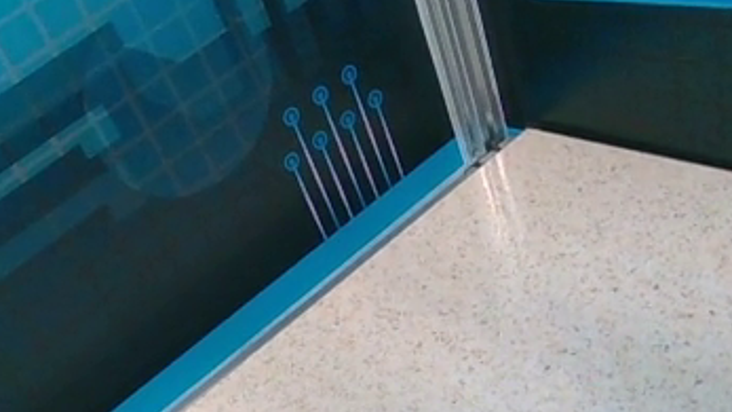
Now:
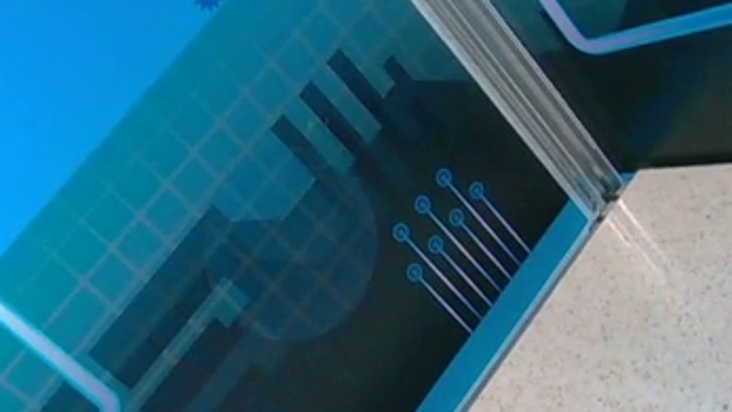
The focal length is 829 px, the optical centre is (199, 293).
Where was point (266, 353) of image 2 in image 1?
[122, 199]
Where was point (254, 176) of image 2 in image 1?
[163, 5]
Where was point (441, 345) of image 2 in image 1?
[295, 242]
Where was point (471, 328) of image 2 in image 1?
[327, 234]
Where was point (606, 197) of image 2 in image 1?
[488, 146]
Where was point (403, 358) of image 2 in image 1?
[255, 244]
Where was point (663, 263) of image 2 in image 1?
[527, 220]
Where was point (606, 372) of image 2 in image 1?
[446, 309]
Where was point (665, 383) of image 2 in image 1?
[499, 332]
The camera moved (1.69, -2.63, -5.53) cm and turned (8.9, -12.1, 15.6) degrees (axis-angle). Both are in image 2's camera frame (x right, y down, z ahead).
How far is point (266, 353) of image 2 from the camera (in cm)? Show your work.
In image 1: (122, 199)
Lens distortion: small
Without the rotation = (122, 199) rotated by (-8.9, 12.1, -15.6) degrees = (291, 327)
Parallax in y = 327 - 353 = -26 px
Pixels from centre = 327 - 293 = 34 px
Depth = (focal length * move down - pixels from centre * move ahead) / parallax = (829 * (-2.63) - 34 * (-5.53)) / (-26) = (-2180.27 - (-188.02)) / (-26) = -1992.25 / (-26) = 76.6 cm
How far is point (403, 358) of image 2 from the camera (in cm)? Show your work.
In image 1: (255, 244)
Lens distortion: small
Without the rotation = (255, 244) rotated by (-8.9, 12.1, -15.6) degrees = (436, 334)
Parallax in x = 436 - 403 = 33 px
Pixels from centre = 436 - 199 = 237 px
Depth = (focal length * move right - pixels from centre * move ahead) / parallax = (829 * 1.69 - 237 * (-5.53)) / 33 = (1401.01 - (-1310.61)) / 33 = 2711.62 / 33 = 82.2 cm
